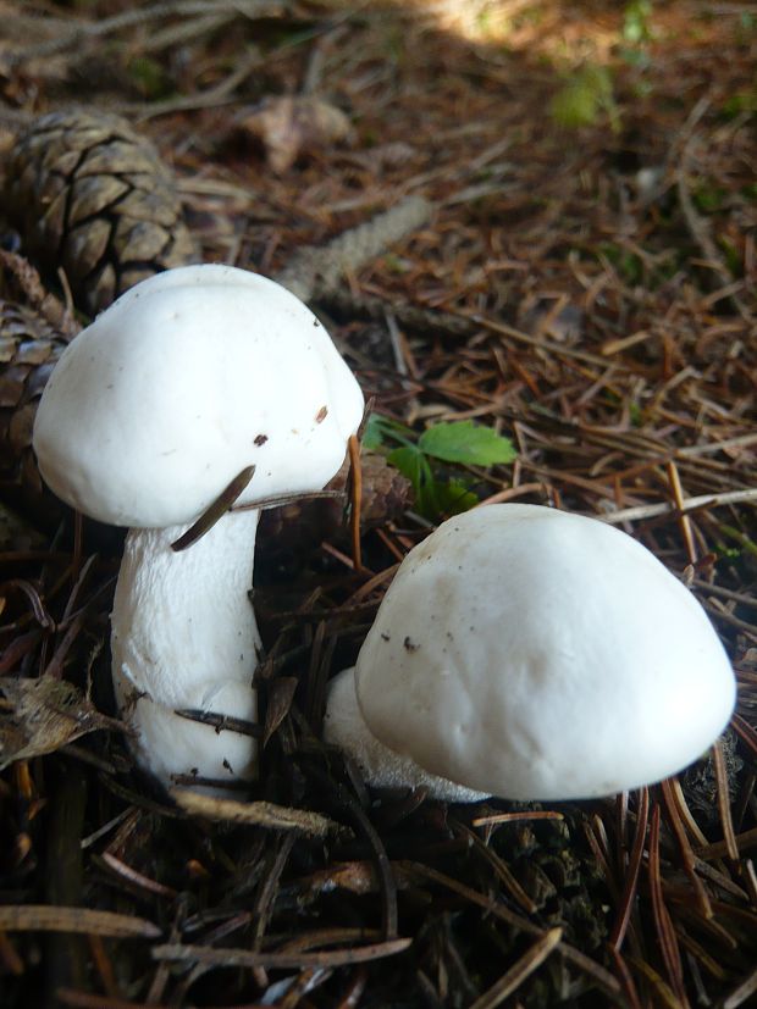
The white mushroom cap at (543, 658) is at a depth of 7.8 centimetres.
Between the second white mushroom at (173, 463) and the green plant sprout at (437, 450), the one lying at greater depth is the green plant sprout.
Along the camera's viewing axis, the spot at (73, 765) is 9.2 centimetres out.
